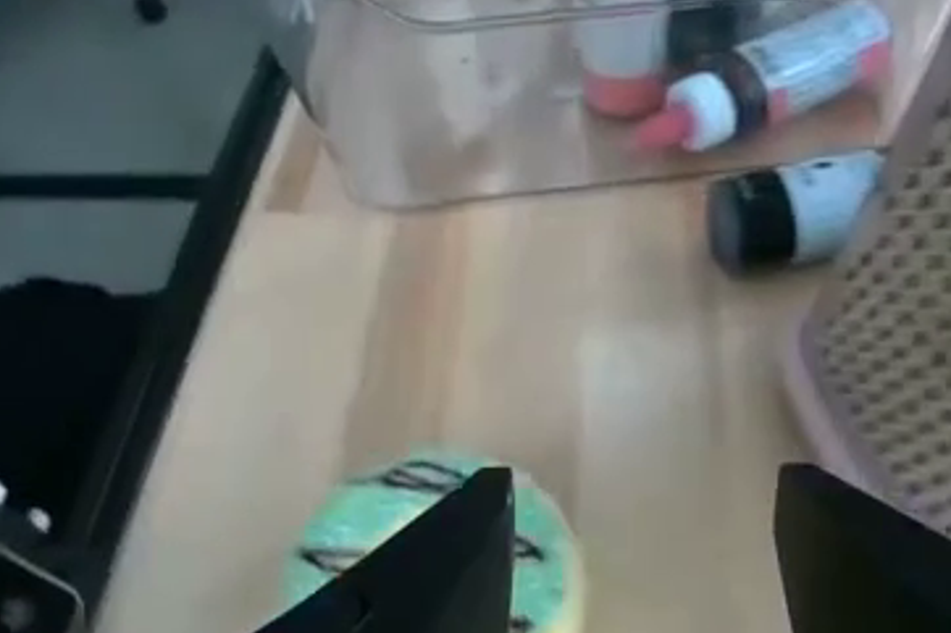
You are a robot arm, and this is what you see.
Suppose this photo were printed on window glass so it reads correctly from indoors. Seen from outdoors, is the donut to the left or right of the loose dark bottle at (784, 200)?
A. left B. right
B
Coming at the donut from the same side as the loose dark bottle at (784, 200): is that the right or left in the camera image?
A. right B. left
A
